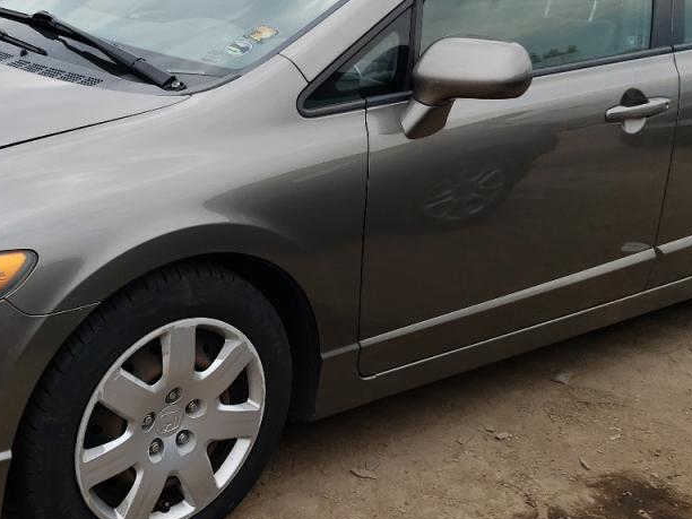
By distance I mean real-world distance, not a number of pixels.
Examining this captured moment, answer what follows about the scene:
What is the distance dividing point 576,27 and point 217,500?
1658mm

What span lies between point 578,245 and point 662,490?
2.34ft

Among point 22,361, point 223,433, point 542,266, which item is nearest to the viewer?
point 22,361

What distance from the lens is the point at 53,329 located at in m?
2.26

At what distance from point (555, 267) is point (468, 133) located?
23.4 inches

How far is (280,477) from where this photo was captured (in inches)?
122

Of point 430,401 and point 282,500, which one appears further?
point 430,401

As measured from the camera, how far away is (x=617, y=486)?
10.7ft

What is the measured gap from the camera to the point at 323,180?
8.82 ft

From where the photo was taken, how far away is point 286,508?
9.75ft

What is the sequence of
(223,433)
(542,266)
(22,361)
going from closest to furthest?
(22,361) < (223,433) < (542,266)

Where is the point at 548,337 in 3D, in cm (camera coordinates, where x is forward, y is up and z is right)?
(350, -23, 61)

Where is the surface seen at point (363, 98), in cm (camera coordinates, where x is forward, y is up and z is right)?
(281, 40, 4)

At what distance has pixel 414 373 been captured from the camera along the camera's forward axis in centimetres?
314

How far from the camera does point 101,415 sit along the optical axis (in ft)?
8.11

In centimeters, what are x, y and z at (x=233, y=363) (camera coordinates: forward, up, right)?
(264, -24, -26)

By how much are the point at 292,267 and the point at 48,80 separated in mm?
729

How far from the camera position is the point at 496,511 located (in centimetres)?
309

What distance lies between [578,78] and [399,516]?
4.27 ft

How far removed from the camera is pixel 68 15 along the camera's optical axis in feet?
10.0

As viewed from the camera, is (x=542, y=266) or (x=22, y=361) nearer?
(x=22, y=361)

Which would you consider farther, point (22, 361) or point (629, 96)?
point (629, 96)

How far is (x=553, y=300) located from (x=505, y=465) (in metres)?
0.50
